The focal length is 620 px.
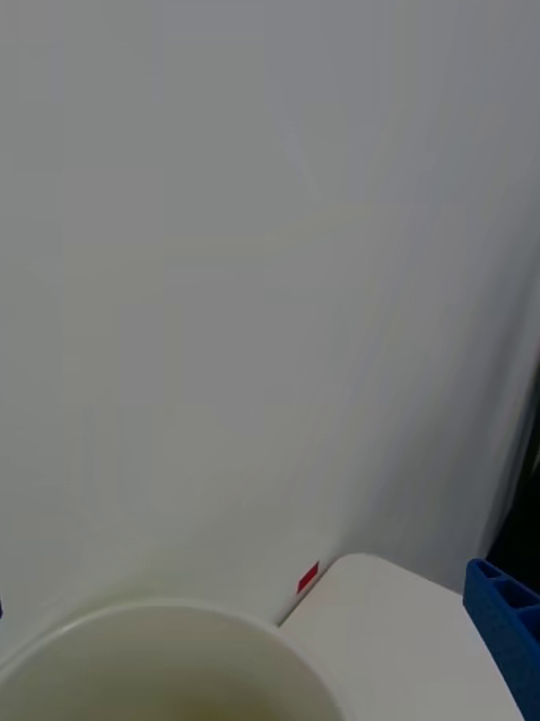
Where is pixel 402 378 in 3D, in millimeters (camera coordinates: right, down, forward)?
(141, 20, 674)

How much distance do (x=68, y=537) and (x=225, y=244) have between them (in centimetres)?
19.5

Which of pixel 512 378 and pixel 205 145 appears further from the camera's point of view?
pixel 512 378

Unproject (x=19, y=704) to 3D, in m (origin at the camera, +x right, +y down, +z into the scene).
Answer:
(-0.136, 0.187, 0.315)

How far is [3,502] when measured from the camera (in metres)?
0.29

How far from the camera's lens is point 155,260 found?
336mm

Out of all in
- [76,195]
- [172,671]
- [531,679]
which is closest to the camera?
[531,679]

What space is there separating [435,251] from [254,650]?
0.45 metres

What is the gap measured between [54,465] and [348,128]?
1.024ft

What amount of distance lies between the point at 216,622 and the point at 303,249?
0.26 meters

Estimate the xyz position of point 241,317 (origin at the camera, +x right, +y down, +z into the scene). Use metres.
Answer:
(-0.019, -0.028, 0.414)

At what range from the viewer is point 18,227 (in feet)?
0.86

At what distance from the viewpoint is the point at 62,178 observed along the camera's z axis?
0.28m

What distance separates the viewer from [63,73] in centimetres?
26.4

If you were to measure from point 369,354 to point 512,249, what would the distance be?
0.38 m

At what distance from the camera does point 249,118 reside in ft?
1.21

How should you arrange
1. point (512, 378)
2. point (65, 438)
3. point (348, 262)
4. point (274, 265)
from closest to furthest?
point (65, 438)
point (274, 265)
point (348, 262)
point (512, 378)

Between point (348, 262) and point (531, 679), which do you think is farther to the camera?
point (348, 262)

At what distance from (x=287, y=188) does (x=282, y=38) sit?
8.6 centimetres

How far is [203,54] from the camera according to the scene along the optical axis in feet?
1.07

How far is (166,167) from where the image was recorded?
325 millimetres

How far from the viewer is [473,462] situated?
3.314ft

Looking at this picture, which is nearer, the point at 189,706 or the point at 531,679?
the point at 531,679
